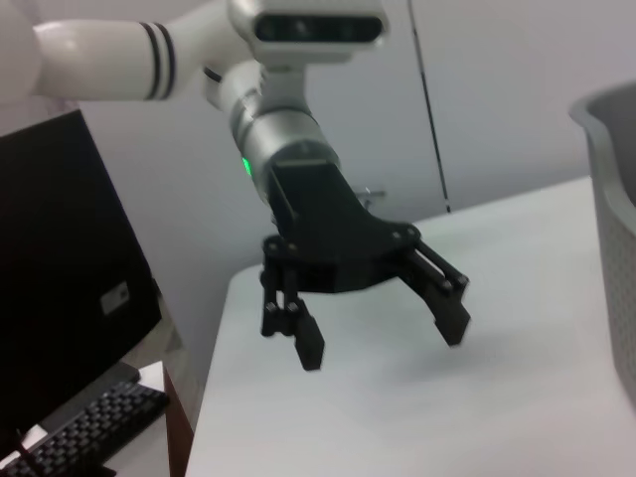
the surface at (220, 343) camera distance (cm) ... 61
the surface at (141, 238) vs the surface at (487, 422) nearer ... surface at (487, 422)
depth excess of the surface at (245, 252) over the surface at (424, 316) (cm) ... 24
